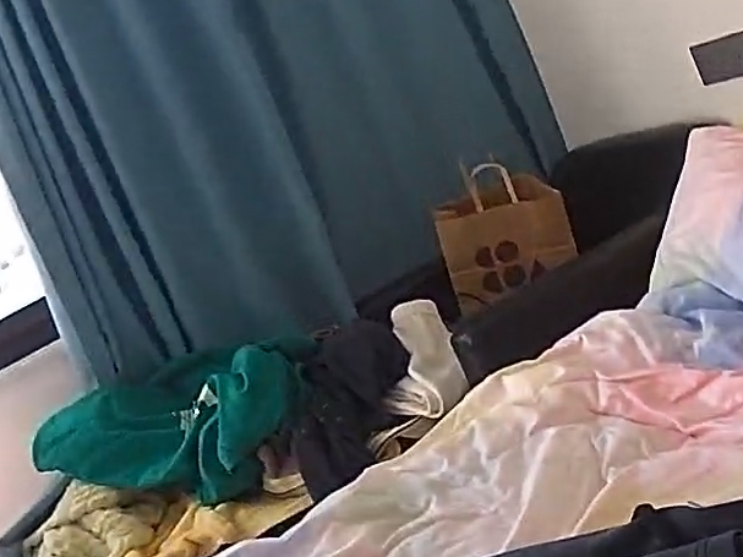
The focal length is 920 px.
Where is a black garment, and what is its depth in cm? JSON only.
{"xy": [359, 361], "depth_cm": 165.9}
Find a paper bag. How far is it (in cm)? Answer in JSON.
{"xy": [501, 234], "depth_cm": 192.3}
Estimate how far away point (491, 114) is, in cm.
222.0
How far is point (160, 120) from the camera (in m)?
1.905
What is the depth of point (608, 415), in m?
0.952
